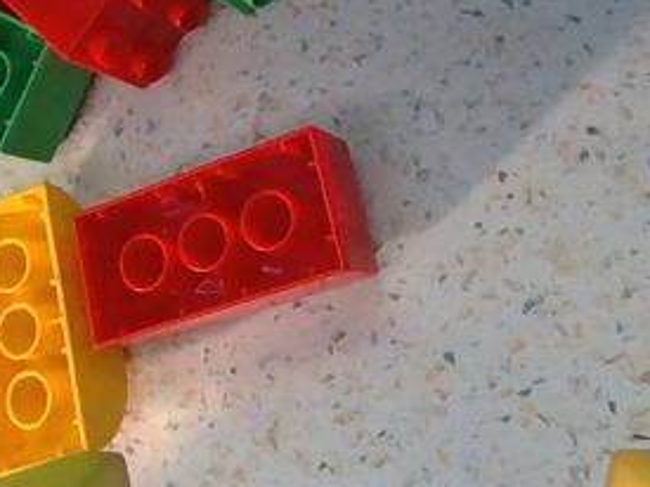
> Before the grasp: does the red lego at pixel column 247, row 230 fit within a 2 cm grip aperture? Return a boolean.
False
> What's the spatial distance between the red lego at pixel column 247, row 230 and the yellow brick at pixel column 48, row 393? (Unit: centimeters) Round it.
Approximately 6 cm.
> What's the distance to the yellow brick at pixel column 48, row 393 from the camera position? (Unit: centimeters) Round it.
I'd estimate 21 cm.
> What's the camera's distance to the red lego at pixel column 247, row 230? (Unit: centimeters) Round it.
The depth is 20 cm.
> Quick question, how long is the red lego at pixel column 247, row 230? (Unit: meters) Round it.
0.07 m or so.
